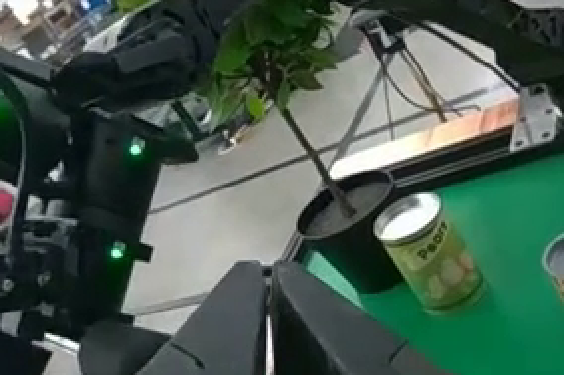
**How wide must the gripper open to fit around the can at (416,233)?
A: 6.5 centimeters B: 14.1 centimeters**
A

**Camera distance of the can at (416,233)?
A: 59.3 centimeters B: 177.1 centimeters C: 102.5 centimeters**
A

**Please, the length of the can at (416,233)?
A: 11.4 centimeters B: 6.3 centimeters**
A

